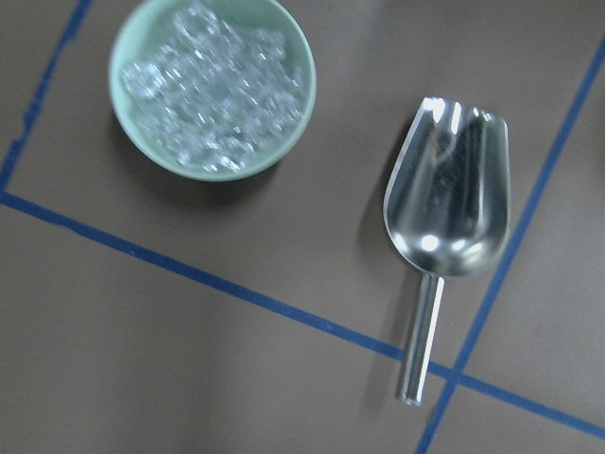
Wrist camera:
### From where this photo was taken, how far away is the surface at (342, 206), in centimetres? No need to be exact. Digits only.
36

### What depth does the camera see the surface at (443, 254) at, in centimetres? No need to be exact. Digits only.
33

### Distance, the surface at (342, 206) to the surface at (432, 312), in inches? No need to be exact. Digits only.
4

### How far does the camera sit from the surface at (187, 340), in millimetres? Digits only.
354

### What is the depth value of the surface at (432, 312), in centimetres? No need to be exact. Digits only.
32

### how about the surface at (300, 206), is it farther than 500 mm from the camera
no

